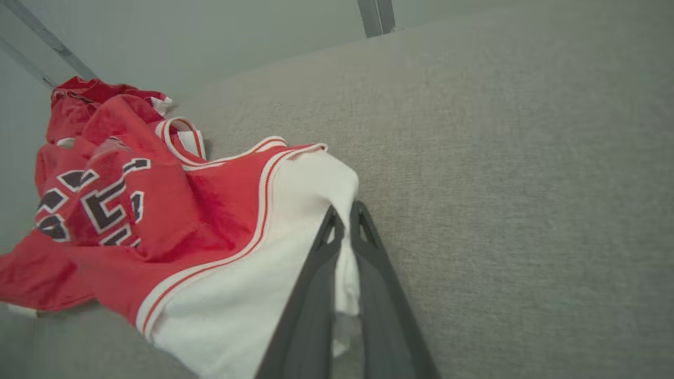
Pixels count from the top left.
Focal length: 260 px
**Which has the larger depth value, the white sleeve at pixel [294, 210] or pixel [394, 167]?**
pixel [394, 167]

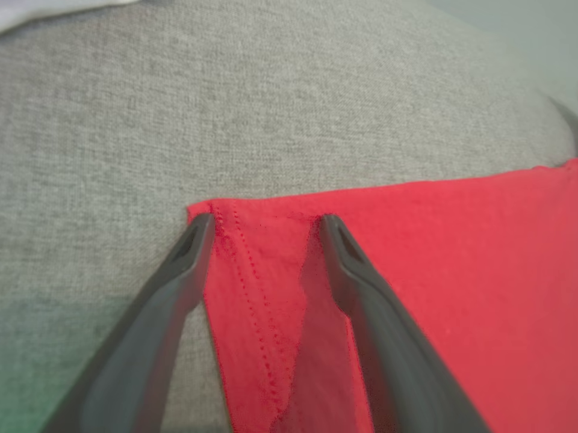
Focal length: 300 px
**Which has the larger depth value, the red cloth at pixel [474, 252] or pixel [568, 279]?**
pixel [568, 279]

